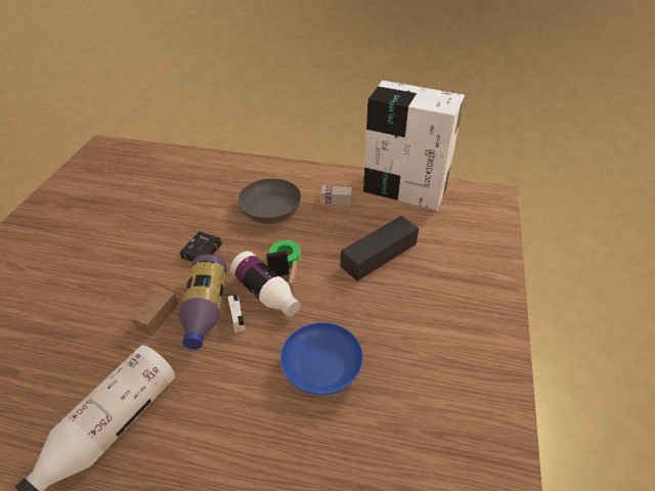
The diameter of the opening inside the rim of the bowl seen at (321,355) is 121 millimetres.
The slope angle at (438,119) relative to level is 90 deg.
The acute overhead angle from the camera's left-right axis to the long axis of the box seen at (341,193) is 6 deg.
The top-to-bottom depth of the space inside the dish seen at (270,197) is 28 millimetres.
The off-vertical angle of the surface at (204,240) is 90 deg.
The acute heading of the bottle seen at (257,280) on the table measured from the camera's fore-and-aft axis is 42 deg.
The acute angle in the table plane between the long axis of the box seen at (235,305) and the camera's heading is 16 deg.
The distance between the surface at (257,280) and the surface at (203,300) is 96 millimetres.
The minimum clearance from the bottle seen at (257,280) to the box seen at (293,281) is 7 millimetres.
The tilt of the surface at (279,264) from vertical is 0 deg.
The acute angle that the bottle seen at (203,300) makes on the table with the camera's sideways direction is 89 deg.
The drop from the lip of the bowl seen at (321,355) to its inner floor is 30 millimetres.
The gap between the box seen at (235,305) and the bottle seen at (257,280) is 21 millimetres.
